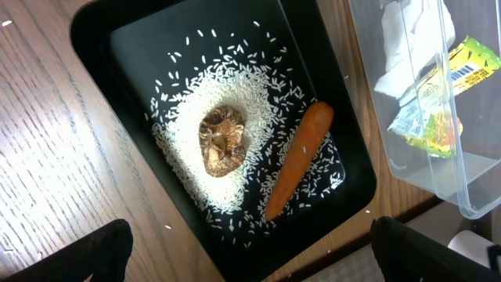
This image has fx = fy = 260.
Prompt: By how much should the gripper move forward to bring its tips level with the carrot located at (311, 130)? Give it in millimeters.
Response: Close to 161 mm.

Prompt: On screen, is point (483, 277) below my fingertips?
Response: Yes.

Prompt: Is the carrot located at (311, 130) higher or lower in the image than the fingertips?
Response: The carrot located at (311, 130) is higher in the image.

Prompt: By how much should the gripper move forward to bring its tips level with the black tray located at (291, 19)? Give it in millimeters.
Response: Close to 204 mm.

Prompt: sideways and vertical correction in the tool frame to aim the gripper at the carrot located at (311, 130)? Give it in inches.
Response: Go 2.3 in to the right and 1.1 in down.

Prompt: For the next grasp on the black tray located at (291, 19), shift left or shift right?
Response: Right, judging by the image.

